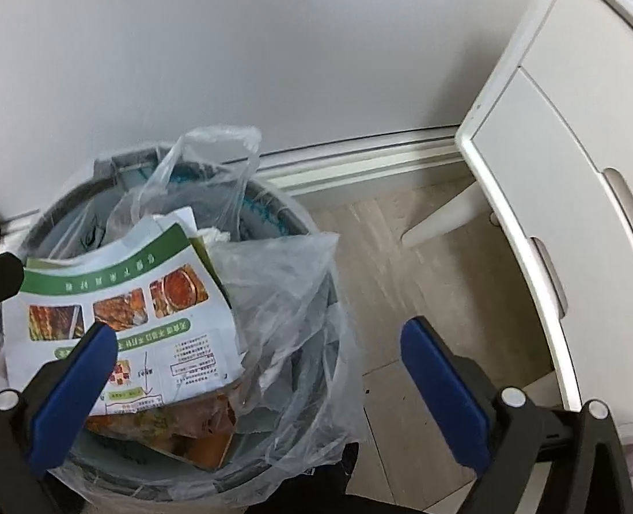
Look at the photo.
Measured from the camera, the farther of the white baseboard @ (365,156) and the printed flyer @ (129,303) is the white baseboard.
The direct distance between the orange-brown food wrapper @ (186,430) and the printed flyer @ (129,303) works out to 0.095 m.
Seen from the camera, of the wood-look floor @ (394,263) and the round grey trash bin @ (290,217) the further one is the wood-look floor.
From where the picture was taken, the orange-brown food wrapper @ (186,430) is about 0.205 m away.
Relative to the camera, the spot at (445,483) sits at a depth of 0.478 m.
Between the spot at (485,423) and the spot at (539,352), the lens is nearest to the spot at (485,423).
The distance from the camera to the spot at (45,117) is 0.285 m.
As the crow flies, the round grey trash bin @ (290,217) to the spot at (45,117) is 0.310 m.
